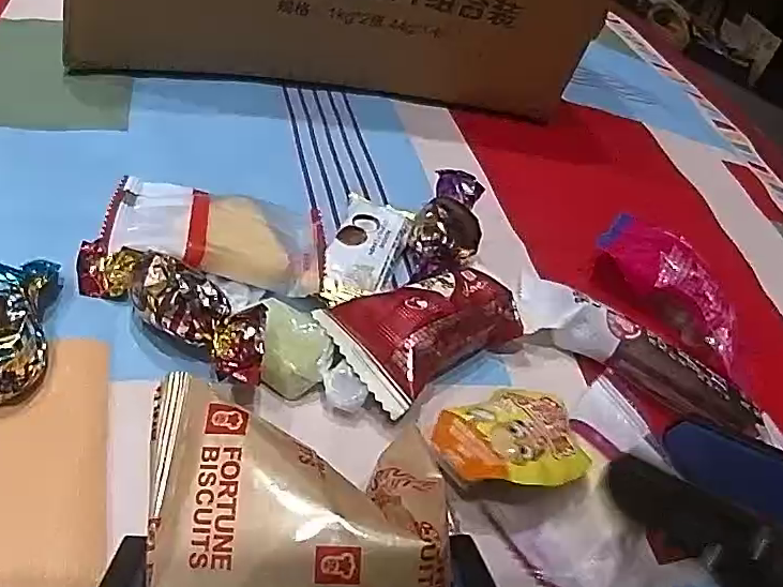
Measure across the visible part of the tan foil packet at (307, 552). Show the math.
Physical size ≈ 4.8 cm
Endpoints: (150, 545), (444, 559)
Size in the image = sqrt((444 - 150)^2 + (559 - 545)^2) = 294 px
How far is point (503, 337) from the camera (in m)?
0.182
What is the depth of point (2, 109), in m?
0.215
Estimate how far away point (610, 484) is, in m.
0.149
